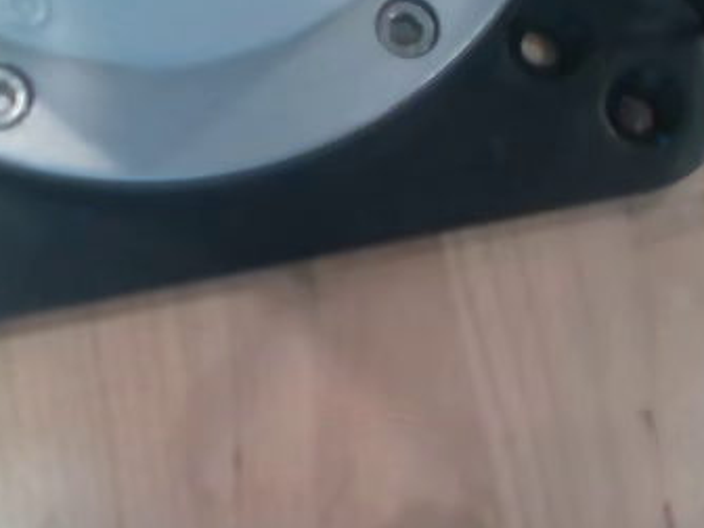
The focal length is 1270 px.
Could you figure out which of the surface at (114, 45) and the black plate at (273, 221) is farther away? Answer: black plate at (273, 221)
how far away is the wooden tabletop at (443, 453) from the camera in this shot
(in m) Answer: 0.184
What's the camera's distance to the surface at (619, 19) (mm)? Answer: 185
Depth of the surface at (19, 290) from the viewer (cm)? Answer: 17.6
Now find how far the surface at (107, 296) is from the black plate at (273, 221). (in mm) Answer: 27
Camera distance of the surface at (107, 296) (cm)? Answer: 17.8
